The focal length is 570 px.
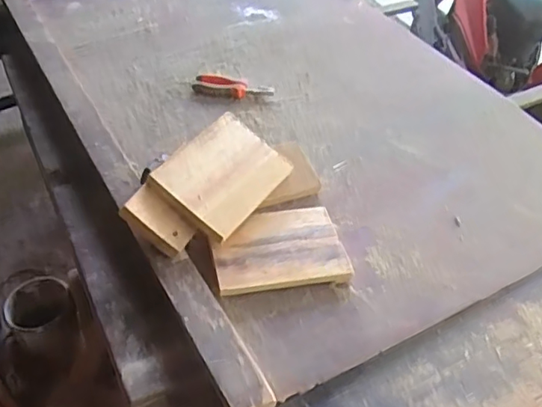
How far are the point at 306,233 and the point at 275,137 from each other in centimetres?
28.9

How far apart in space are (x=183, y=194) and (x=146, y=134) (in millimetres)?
279

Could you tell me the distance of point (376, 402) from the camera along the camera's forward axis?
710 millimetres

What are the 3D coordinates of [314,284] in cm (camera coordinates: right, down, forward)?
(6.2, 11.5, 80.5)

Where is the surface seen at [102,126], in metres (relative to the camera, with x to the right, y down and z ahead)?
(-0.301, -0.137, 1.014)

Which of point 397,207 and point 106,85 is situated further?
point 106,85

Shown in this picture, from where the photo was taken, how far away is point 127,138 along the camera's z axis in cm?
108.4

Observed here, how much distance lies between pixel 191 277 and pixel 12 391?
44.07 inches

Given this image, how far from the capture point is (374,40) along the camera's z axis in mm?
1360

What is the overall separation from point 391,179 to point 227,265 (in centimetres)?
38.3

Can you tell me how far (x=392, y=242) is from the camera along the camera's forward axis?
90.4cm

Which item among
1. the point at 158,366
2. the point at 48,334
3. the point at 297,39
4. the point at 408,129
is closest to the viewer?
the point at 158,366

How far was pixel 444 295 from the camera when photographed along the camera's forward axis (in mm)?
828

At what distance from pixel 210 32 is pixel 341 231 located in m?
0.66

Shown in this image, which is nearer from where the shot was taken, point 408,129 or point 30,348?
point 408,129

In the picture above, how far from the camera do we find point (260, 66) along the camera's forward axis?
4.211 ft

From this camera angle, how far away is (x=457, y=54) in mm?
2649

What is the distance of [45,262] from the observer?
200.0 centimetres

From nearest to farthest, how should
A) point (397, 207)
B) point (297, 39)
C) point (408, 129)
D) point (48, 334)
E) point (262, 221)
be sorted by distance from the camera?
1. point (262, 221)
2. point (397, 207)
3. point (408, 129)
4. point (297, 39)
5. point (48, 334)

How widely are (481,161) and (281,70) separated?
0.48m

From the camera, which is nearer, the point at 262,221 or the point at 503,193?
the point at 262,221

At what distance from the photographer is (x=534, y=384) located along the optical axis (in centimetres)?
73.9

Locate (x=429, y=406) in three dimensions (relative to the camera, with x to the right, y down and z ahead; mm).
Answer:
(200, 256, 713)
